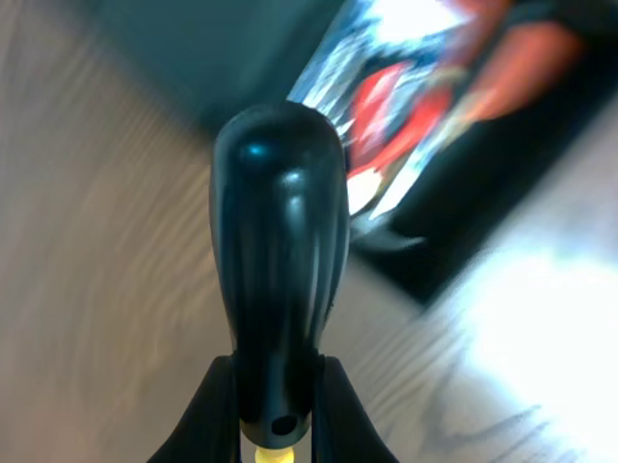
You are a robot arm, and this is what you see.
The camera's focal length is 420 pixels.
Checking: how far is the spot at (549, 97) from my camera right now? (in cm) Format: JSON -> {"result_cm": 29.3}
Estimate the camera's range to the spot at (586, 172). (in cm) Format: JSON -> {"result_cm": 29.6}
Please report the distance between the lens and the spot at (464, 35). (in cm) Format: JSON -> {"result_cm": 29.6}
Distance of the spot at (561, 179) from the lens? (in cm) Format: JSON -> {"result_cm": 29.9}
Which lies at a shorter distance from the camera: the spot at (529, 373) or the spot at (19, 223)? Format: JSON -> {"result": "spot at (529, 373)"}
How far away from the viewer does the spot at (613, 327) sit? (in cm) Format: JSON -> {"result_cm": 30.5}
